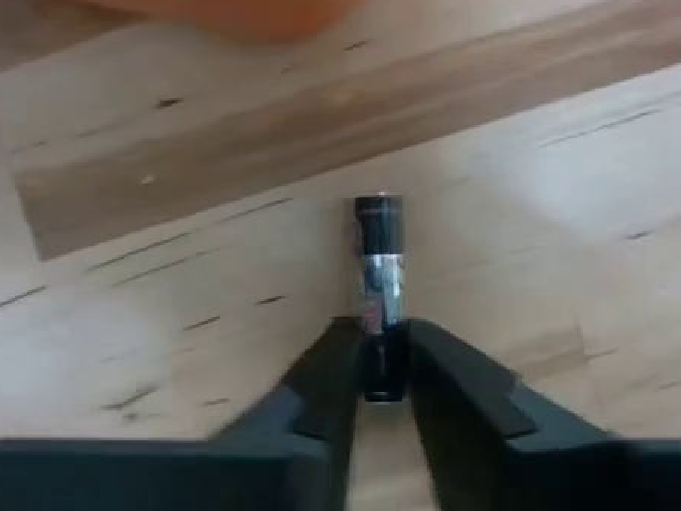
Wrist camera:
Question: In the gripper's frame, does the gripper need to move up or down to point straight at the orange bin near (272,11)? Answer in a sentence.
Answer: Move up.

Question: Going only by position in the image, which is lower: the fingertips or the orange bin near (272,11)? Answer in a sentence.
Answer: In the image, the fingertips appear lower than the orange bin near (272,11).

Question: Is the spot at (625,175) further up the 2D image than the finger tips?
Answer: Yes.

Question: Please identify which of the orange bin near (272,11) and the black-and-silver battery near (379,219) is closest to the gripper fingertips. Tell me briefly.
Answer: The nearer one: the black-and-silver battery.

